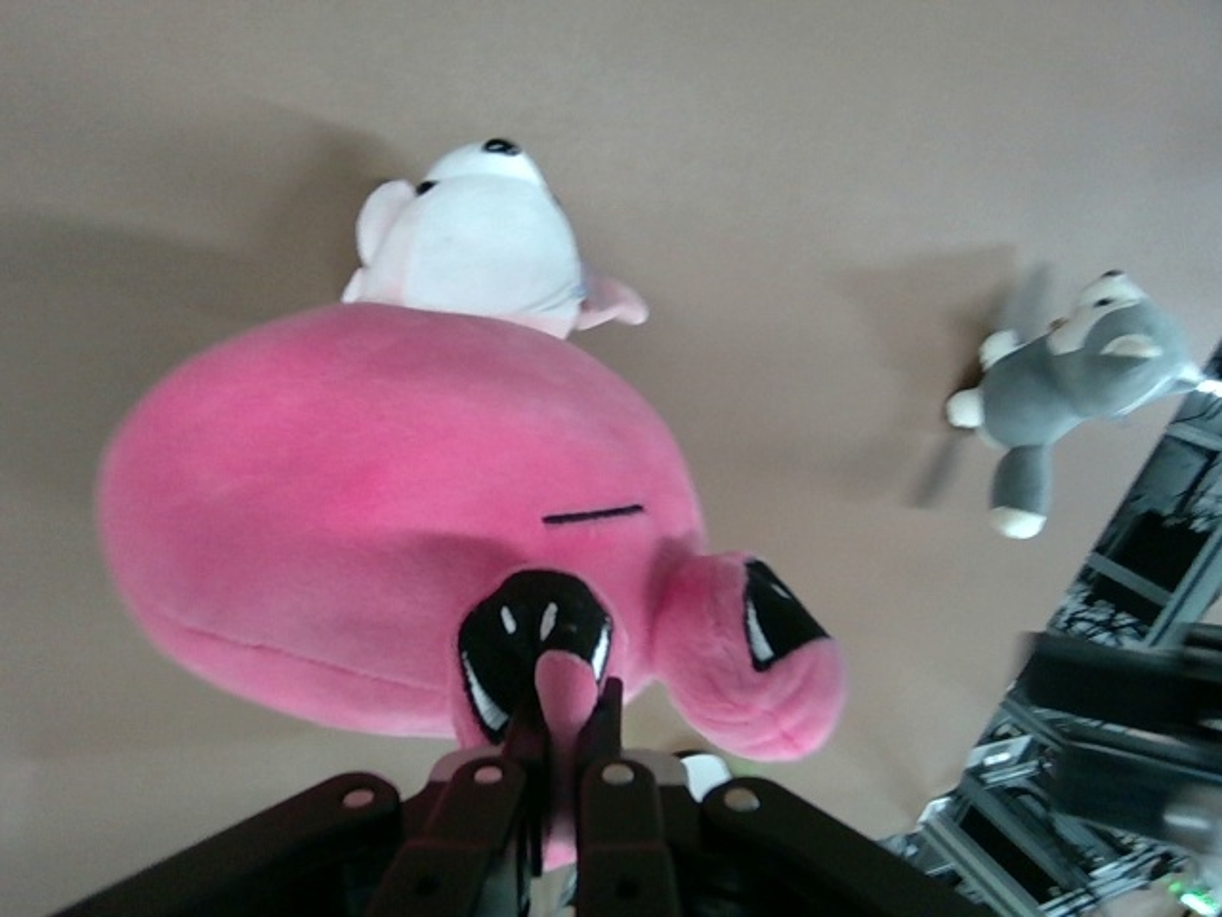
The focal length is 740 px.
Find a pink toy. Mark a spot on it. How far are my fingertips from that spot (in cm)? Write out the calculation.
Where the fingertips would meet: at (570, 746), depth ~ 16.4 cm
Pink toy: at (392, 520), depth ~ 17.9 cm
Forward = object depth - fingertip depth = 17.9 - 16.4 = 1.5 cm
Right of the fingertips ~ -4.4 cm
Down from the fingertips ~ -4.9 cm
Straight-line distance = sqrt(forward**2 + right**2 + down**2) = sqrt(1.5**2 + (-4.4)**2 + (-4.9)**2) = 6.8 cm
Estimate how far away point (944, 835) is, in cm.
124.5
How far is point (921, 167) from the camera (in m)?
0.629
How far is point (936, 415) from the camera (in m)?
0.790
